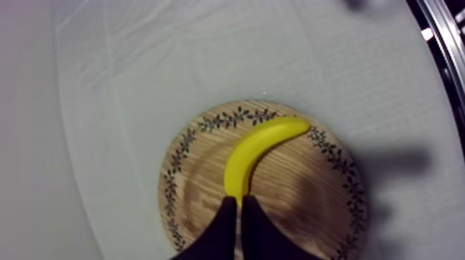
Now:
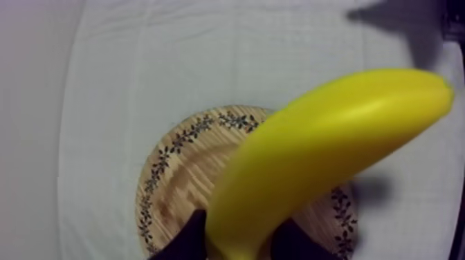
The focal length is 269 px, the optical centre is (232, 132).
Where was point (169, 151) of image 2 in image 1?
[172, 173]
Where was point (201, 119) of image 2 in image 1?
[186, 134]
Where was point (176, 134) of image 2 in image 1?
[171, 155]
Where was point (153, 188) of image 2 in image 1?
[173, 210]
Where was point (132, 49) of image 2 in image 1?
[110, 101]
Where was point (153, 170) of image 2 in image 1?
[167, 195]
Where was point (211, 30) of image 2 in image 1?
[165, 56]
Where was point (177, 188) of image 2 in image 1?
[192, 201]
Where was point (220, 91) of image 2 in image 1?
[192, 104]
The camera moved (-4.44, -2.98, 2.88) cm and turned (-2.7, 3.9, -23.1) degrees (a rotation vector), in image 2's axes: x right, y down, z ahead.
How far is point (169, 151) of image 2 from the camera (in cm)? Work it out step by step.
Same point in image 1: (172, 173)
Lens distortion: small
Corrected for the turn = (172, 173) rotated by (2.7, -3.9, 23.1) degrees = (144, 130)
Shift in x = 144 - 169 = -25 px
Pixels from centre = 144 - 232 = -88 px
Depth = (focal length * move right - pixels from centre * move ahead) / shift = (269 * (-4.44) - (-88) * 2.88) / (-25) = (-1194.36 - (-253.44)) / (-25) = -940.92 / (-25) = 37.6 cm
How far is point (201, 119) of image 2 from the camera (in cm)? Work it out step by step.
Same point in image 1: (186, 134)
Lens distortion: small
Corrected for the turn = (186, 134) rotated by (2.7, -3.9, 23.1) degrees = (173, 99)
Shift in x = 173 - 201 = -28 px
Pixels from centre = 173 - 232 = -59 px
Depth = (focal length * move right - pixels from centre * move ahead) / shift = (269 * (-4.44) - (-59) * 2.88) / (-28) = (-1194.36 - (-169.92)) / (-28) = -1024.44 / (-28) = 36.6 cm
